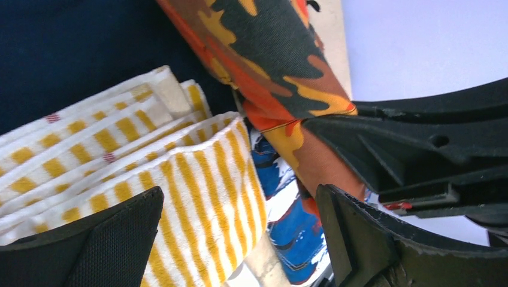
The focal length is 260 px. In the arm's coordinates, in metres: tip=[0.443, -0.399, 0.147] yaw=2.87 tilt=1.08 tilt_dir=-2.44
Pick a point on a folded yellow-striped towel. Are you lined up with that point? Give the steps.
Folded yellow-striped towel: pixel (150, 155)
Where the gripper would land if lowered straight down: (182, 175)
Error right in the picture ~ -0.022 m
Error up in the picture ~ 0.016 m
Picture right, in the arm's axes = (cos(yaw), sin(yaw)) = (cos(2.87), sin(2.87)) = (-0.963, 0.268)
Picture up, in the arm's axes = (-sin(yaw), cos(yaw)) = (-0.268, -0.963)
Move = error right * picture right + error up * picture up = -0.022 * (-0.963, 0.268) + 0.016 * (-0.268, -0.963) = (0.017, -0.021) m
New position = tip + move = (0.443, -0.399) + (0.017, -0.021) = (0.460, -0.420) m
Length of the move = sqrt(0.017**2 + (-0.021)**2) = 0.027 m
Lined up (within 0.02 m)? 0.027 >= 0.02, so no
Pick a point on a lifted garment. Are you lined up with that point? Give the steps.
Lifted garment: pixel (269, 54)
Where the gripper would land if lowered straight down: (182, 175)
Error right in the picture ~ 0.005 m
Error up in the picture ~ 0.074 m
Picture right, in the arm's axes = (cos(yaw), sin(yaw)) = (cos(2.87), sin(2.87)) = (-0.963, 0.268)
Picture up, in the arm's axes = (-sin(yaw), cos(yaw)) = (-0.268, -0.963)
Move = error right * picture right + error up * picture up = 0.005 * (-0.963, 0.268) + 0.074 * (-0.268, -0.963) = (-0.025, -0.070) m
New position = tip + move = (0.443, -0.399) + (-0.025, -0.070) = (0.418, -0.469) m
Length of the move = sqrt((-0.025)**2 + (-0.070)**2) = 0.074 m
Lined up (within 0.02 m)? 0.074 >= 0.02, so no
